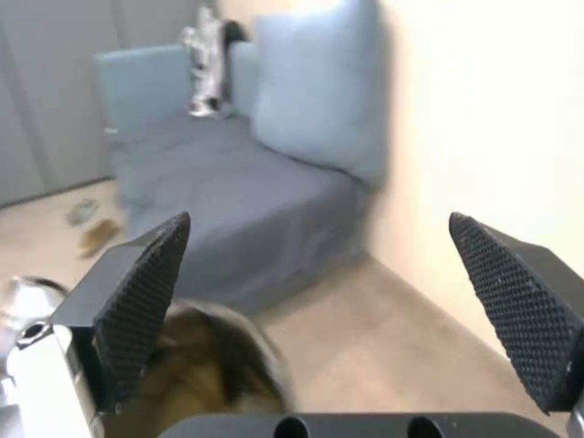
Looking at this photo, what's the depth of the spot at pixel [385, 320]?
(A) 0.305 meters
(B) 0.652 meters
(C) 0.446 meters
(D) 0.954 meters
D
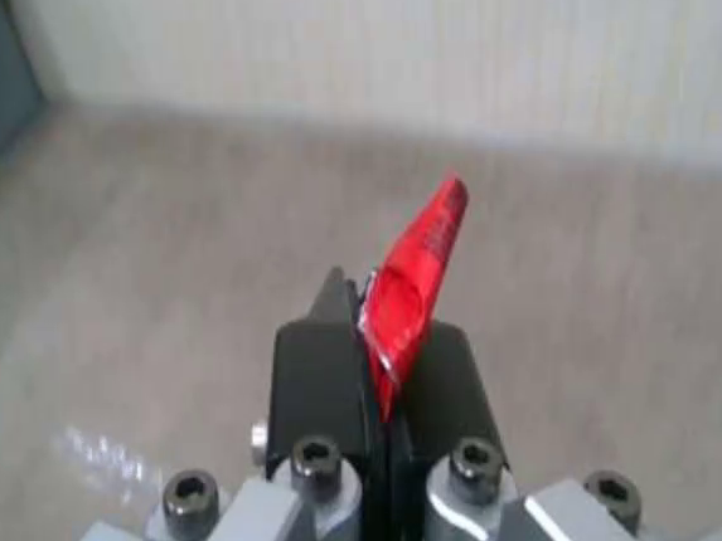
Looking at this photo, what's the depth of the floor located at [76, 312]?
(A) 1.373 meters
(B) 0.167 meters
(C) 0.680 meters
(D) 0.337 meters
C
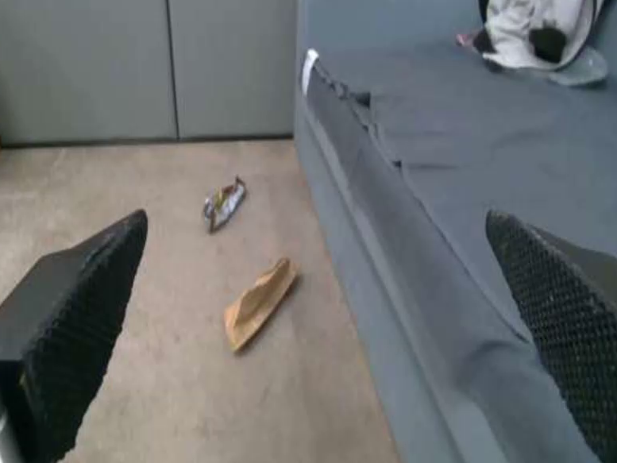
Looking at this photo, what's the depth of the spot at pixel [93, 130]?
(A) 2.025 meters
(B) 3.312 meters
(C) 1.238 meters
C
